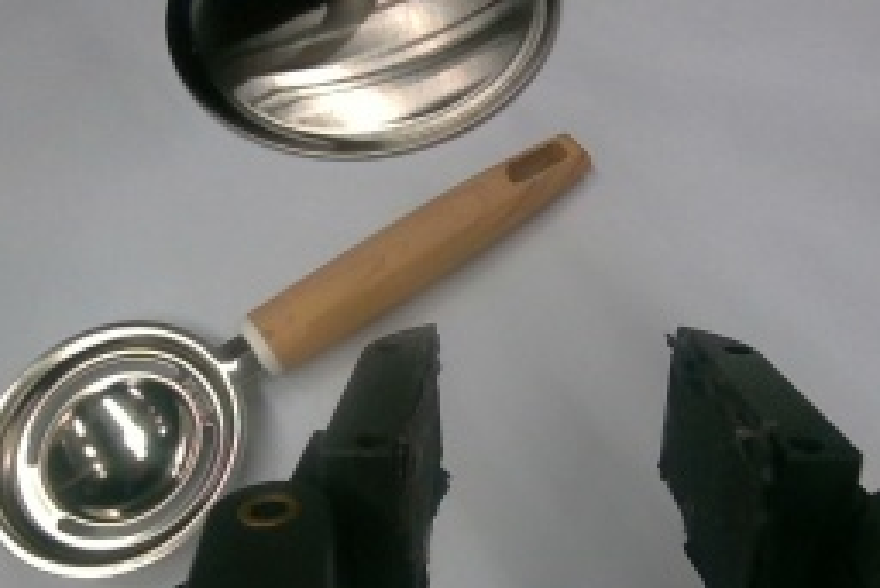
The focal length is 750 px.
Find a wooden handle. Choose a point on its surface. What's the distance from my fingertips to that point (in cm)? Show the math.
Where the fingertips would meet: pixel (539, 400), depth ≈ 11.2 cm
Wooden handle: pixel (414, 252), depth ≈ 22.3 cm
Ahead = object depth − fingertip depth = 22.3 − 11.2 = 11.1 cm
Right of the fingertips ≈ -2.8 cm
Down from the fingertips ≈ -3.7 cm
Straight-line distance = √(ahead² + right² + down²) = √(11.1² + (-2.8)² + (-3.7)²) = 12.0 cm
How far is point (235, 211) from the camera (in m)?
0.249
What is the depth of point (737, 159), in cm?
25.3
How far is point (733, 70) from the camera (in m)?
0.267
